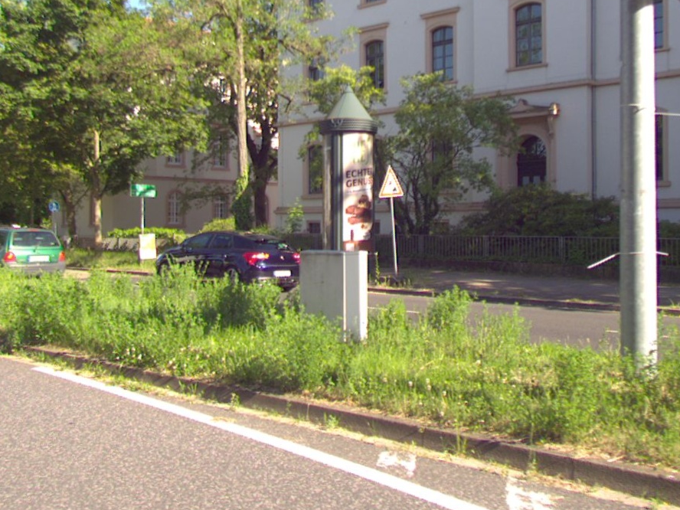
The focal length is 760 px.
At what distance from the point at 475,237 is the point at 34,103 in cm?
1737

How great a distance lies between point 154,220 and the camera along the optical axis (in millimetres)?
47911

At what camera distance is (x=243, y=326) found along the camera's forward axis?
8385mm

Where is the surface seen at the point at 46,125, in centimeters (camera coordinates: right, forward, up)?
(-1159, 2970, 495)

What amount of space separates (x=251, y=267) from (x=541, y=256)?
900cm

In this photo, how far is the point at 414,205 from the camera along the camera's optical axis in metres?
30.9

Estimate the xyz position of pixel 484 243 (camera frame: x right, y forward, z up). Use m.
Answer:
(4.40, 23.41, 0.34)

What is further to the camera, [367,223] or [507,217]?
[507,217]

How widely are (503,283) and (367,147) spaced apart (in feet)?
17.1

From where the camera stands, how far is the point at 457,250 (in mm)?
24018

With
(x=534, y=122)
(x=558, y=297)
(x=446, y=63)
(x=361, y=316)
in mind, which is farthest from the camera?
(x=446, y=63)

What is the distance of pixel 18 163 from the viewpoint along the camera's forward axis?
33797mm

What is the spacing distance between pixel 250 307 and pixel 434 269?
15912mm

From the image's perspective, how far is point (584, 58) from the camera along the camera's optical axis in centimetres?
2556

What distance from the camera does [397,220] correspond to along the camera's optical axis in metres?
25.4

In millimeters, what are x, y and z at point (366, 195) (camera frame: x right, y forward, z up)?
(746, 21391, 1621)

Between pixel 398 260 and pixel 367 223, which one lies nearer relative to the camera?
pixel 367 223

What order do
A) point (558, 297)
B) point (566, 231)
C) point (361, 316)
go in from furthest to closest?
point (566, 231), point (558, 297), point (361, 316)

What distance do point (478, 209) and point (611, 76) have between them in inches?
253

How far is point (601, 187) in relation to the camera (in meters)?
25.8

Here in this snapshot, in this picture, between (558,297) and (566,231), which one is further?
(566,231)

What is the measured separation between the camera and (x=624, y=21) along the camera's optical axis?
5362 mm

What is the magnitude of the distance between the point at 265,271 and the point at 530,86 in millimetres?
14230
